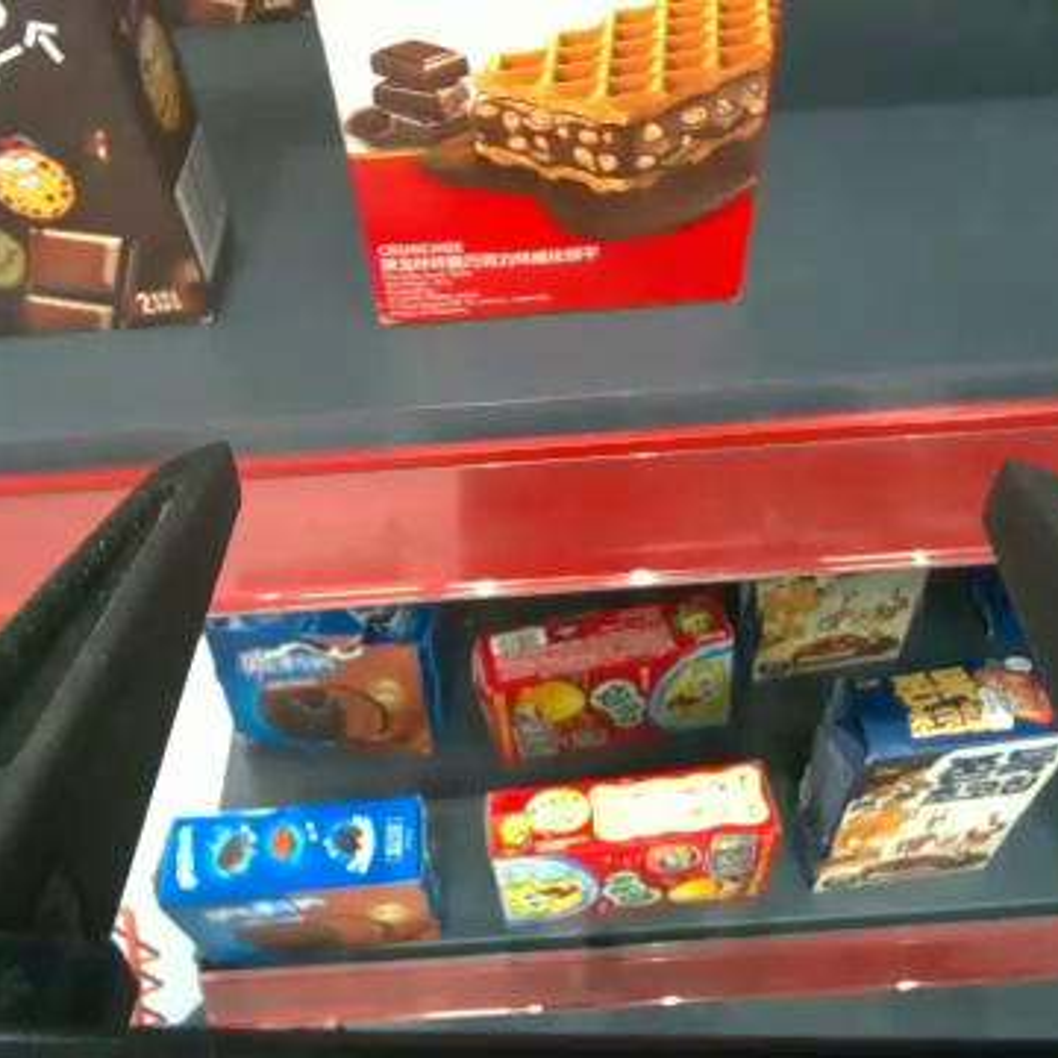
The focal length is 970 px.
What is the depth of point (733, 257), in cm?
25.0
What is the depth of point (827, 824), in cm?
49.4
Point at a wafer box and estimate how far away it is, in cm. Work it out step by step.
Location: (548, 148)
Edge pixels: (351, 161), (759, 161)
Apparent size = 759 − 351 = 408 px
Physical size ≈ 9.8 cm
Distance from the camera = focal length × physical size ÷ apparent size = 970 × 9.8 ÷ 408 = 23.3 cm
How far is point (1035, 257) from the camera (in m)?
0.267
